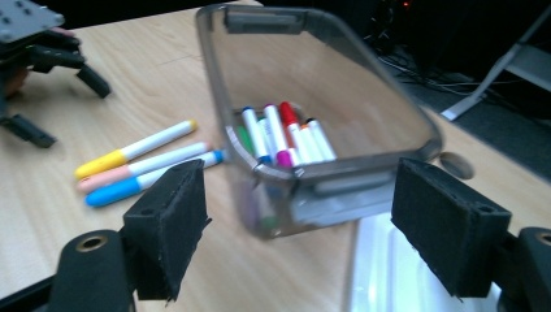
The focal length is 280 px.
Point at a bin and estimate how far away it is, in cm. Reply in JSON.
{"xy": [286, 55], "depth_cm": 35.9}
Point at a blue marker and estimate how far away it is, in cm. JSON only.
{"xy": [129, 186], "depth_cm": 26.9}
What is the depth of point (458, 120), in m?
1.596
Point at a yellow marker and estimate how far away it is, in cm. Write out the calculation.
Pixel: (112, 160)
Endpoints: (75, 175), (196, 124)
Span in the image = √((196 - 75)² + (175 - 124)²) = 131 px
Actual span ≈ 13.3 cm
Depth = focal length × actual span / span in the image = 280 × 13.3 / 131 = 28.4 cm
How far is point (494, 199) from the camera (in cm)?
35.1
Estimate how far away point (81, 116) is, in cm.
33.7
